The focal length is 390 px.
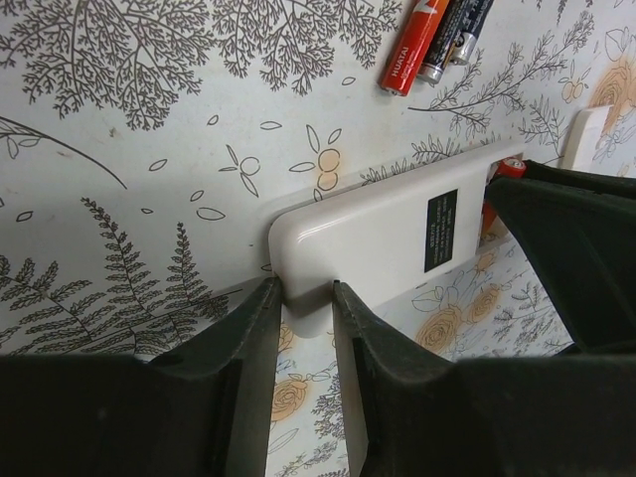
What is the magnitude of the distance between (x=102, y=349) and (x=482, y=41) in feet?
0.62

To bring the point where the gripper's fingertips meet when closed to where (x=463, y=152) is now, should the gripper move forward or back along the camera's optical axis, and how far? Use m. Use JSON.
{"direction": "forward", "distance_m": 0.033}

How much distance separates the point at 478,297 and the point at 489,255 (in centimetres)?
3.1

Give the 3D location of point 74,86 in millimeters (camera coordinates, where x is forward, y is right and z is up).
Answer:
(98, -60, 39)

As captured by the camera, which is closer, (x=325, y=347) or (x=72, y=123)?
(x=72, y=123)

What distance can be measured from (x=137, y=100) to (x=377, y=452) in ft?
0.34

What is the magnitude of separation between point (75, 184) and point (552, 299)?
7.26 inches

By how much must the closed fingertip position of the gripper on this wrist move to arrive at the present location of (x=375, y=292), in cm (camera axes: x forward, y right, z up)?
(1.5, 2.9, -0.3)

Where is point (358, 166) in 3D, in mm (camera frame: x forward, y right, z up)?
(154, 19, 30)

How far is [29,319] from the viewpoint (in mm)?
115

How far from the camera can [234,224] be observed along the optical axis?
137mm

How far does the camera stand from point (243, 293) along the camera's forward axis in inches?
5.97

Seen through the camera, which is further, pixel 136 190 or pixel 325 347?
pixel 325 347

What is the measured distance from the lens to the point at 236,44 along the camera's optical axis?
11.3cm

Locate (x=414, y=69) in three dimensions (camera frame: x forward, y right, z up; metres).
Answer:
(0.137, 0.037, 0.061)

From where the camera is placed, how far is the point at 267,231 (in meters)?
0.14

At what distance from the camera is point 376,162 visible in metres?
0.16

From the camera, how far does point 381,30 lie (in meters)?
0.13

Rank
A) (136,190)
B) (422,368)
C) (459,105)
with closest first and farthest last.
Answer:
(422,368), (136,190), (459,105)

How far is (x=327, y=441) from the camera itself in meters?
0.23

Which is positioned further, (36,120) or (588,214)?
(588,214)

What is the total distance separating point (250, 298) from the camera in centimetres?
11.9

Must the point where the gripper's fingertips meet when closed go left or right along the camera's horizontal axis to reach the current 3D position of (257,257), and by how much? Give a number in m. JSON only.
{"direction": "left", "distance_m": 0.018}

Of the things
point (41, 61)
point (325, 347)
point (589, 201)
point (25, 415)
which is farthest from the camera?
point (325, 347)

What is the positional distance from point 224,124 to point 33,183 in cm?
5.4

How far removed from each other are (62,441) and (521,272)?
284 millimetres

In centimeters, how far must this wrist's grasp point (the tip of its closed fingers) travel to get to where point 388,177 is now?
5.6
